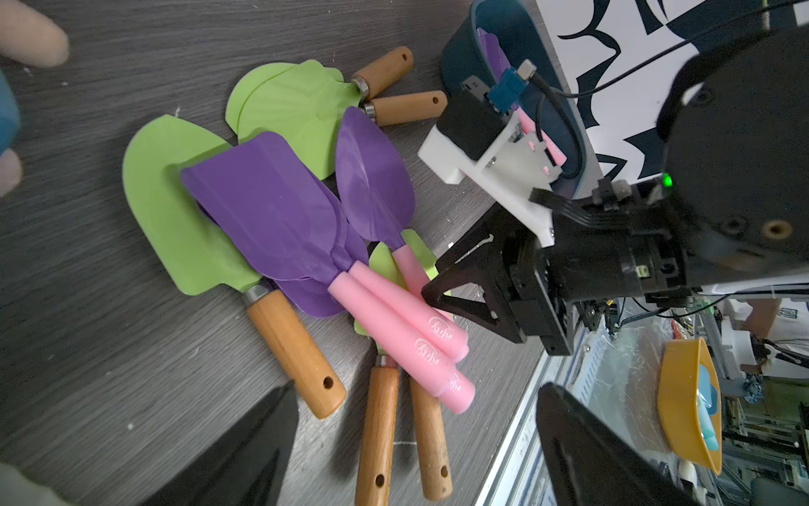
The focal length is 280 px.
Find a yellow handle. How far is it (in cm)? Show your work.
Location: (274, 317)
Endpoints: (261, 297), (335, 410)
Span in pixels = √((335 − 261)² + (410 − 297)²) = 135 px
Real span ≈ 7.7 cm
Depth = focal length × real span / span in pixels = 280 × 7.7 / 135 = 16.0 cm
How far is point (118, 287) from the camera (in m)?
0.147
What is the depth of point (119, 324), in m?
0.145
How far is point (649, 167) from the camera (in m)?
0.639
